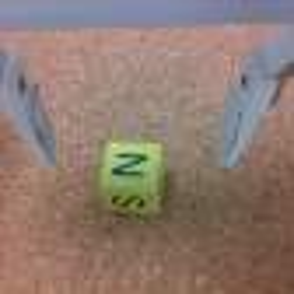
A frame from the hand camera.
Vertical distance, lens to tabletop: 0.222 meters
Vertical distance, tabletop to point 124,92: 0.000 meters
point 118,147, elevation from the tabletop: 0.034 meters
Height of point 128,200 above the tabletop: 0.019 meters
